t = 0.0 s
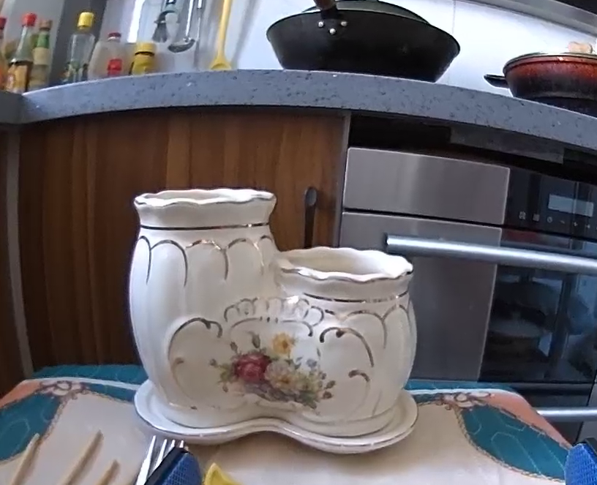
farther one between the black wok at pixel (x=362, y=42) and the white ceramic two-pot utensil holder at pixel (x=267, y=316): The black wok
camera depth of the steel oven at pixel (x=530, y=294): 52.9 cm
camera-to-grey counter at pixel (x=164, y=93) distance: 50.7 cm
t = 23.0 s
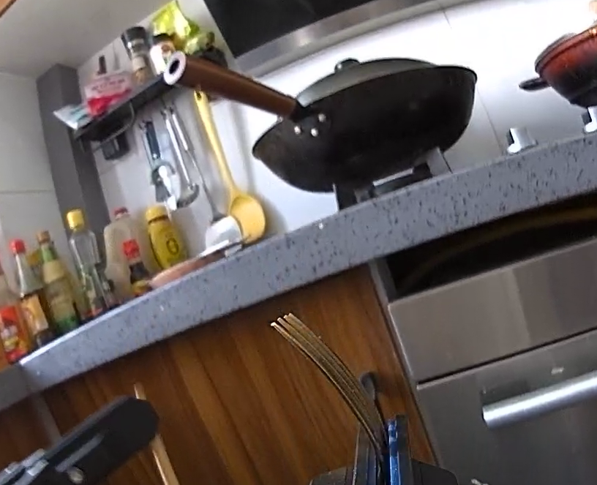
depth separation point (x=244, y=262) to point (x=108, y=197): 74.8 cm
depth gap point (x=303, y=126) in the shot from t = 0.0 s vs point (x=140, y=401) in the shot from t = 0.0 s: 25.4 cm
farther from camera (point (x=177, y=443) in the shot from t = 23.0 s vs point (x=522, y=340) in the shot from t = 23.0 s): Point (x=177, y=443) in the shot from t = 23.0 s
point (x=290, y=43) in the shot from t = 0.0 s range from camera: 74.6 cm
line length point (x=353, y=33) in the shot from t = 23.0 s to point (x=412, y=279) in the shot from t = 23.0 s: 71.1 cm
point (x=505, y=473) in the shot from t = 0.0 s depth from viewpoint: 22.4 cm
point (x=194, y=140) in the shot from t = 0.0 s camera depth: 53.9 cm
